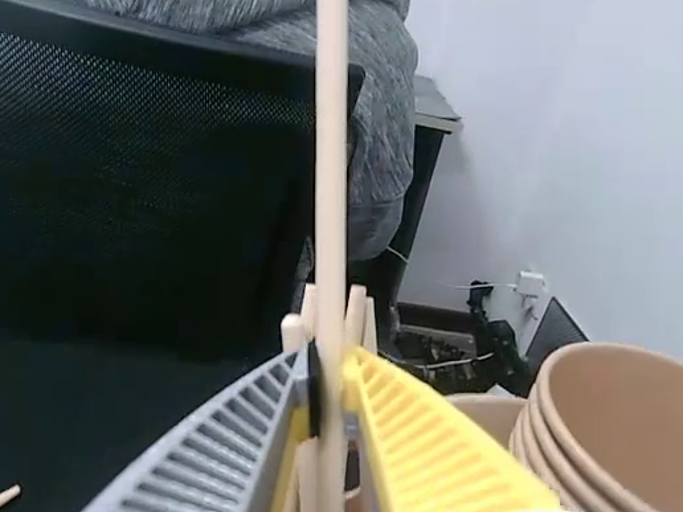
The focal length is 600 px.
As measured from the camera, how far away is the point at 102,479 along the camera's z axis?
0.31m

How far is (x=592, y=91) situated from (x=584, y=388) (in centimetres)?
126.5

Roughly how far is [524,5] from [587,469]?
1.55m

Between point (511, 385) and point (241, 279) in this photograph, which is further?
point (511, 385)

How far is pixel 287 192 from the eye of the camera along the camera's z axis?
1.961ft

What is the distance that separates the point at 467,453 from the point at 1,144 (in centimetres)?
57.1

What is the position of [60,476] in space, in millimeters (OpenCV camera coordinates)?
(-142, 111, 309)

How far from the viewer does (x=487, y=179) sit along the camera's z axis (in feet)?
5.26

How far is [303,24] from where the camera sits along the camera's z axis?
0.55 metres

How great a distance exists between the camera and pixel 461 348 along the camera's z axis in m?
1.64

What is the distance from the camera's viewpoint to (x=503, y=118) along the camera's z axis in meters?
1.55

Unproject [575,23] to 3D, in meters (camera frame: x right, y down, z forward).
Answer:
(0.555, -0.554, 1.415)

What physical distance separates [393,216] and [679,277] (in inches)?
20.51

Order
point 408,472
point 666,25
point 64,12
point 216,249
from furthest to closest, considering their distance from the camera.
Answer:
1. point 666,25
2. point 216,249
3. point 64,12
4. point 408,472

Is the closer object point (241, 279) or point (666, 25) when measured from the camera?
point (241, 279)

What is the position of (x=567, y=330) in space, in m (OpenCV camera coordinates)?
(0.476, 0.156, 1.260)

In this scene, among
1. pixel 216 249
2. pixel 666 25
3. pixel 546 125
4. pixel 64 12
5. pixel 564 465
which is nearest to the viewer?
pixel 564 465

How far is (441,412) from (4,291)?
65.2cm

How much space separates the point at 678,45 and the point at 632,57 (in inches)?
5.06

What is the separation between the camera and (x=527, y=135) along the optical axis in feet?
4.99

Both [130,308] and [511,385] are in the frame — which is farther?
[511,385]

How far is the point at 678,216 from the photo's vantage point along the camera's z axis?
3.235ft

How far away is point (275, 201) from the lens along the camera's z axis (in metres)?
0.60
